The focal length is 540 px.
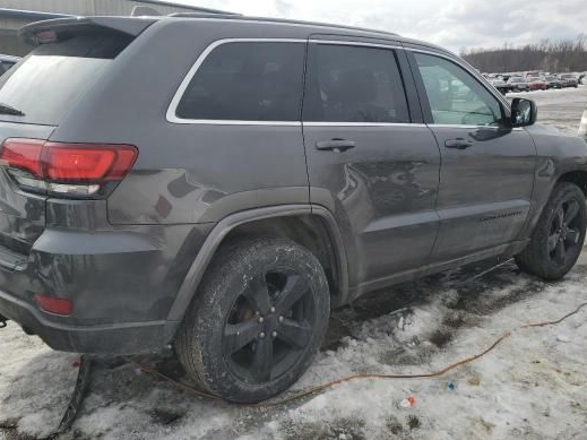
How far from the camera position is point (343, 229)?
2897 millimetres

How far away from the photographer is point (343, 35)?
307 cm

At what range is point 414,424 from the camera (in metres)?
2.67

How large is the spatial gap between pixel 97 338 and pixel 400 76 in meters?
2.31

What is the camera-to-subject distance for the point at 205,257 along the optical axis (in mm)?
2326

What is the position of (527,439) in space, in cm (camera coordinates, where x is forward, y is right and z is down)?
(260, 112, 105)

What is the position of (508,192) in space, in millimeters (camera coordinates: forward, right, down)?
(3975, 1567, -198)

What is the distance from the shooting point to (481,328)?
147 inches

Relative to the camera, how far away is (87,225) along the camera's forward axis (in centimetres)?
207

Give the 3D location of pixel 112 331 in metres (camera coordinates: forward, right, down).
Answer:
(2.21, -0.76, 0.47)

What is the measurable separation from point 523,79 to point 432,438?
210ft

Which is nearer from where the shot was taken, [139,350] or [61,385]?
[139,350]

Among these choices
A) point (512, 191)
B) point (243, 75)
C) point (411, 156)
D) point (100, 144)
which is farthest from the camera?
point (512, 191)

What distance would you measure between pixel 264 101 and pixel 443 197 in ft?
4.78

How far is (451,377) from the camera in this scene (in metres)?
3.11

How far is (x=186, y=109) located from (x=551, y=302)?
131 inches

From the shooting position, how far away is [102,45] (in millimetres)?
2390

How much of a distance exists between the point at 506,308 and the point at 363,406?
6.06ft

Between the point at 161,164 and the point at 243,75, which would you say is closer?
the point at 161,164

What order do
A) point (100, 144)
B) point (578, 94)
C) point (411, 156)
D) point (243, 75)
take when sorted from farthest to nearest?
point (578, 94) > point (411, 156) > point (243, 75) > point (100, 144)

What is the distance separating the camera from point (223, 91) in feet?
8.14

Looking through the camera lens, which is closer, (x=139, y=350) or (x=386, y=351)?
(x=139, y=350)

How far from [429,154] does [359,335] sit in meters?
1.25
